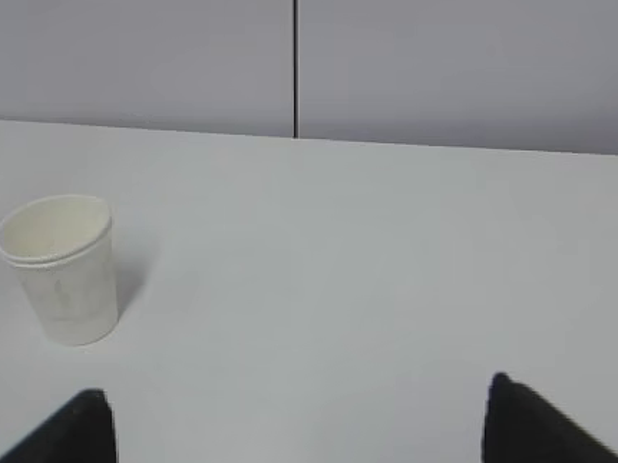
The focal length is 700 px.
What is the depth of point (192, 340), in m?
0.517
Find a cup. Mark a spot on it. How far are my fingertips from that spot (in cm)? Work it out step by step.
Where the fingertips would meet: at (299, 429), depth ≈ 12.1 cm
Cup: at (55, 240), depth ≈ 50.3 cm
Forward = object depth − fingertip depth = 50.3 − 12.1 = 38.2 cm
Right of the fingertips ≈ -17.7 cm
Down from the fingertips ≈ -5.5 cm
Distance = √(forward² + right² + down²) = √(38.2² + (-17.7)² + (-5.5)²) = 42.5 cm
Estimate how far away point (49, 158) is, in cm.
70.9
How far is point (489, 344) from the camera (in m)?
0.515
